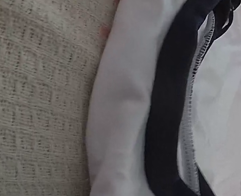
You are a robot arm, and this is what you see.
The depth of point (x=183, y=20) is 3.7 inches.
Relative to the camera, point (x=172, y=89) sits at a depth of 3.6 inches.
Relative to the camera, point (x=162, y=158) sits at a depth of 3.5 inches.
Point (x=169, y=82) is at a depth of 3.6 inches.
The image puts point (x=167, y=23) at a depth of 3.7 inches.
Point (x=155, y=24) has a depth from the camera of 3.7 inches.
